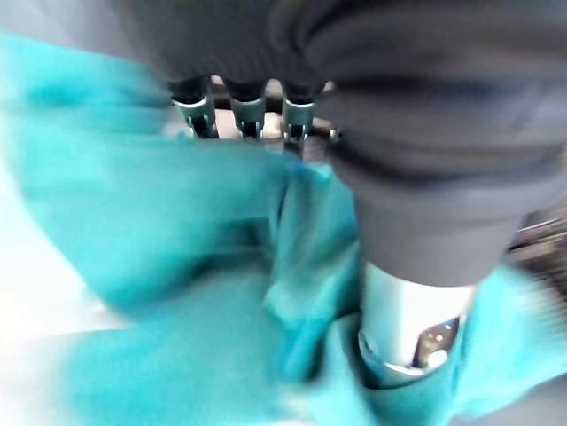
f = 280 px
The spot at pixel 204,19 to the spot at pixel 435,339, how far? I need it in cm. Number only.
12.0

the camera and the spot at pixel 198,111 less than 10 centimetres apart?
no

How far into the scene is the spot at pixel 204,19, counting from the camera? I need it in cm. Number only.
6.4

How far away does the spot at pixel 400,258 sit from the point where this was shot? I need it in cm. Number only.
9.0

